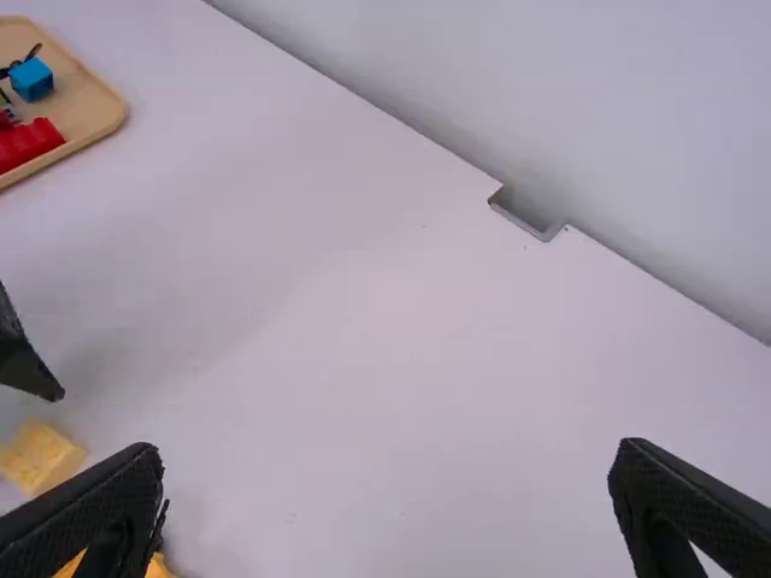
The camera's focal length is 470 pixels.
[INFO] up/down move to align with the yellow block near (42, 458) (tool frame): Down by 5.4 in
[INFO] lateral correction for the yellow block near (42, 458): Left
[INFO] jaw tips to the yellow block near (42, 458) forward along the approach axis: 5.5 in
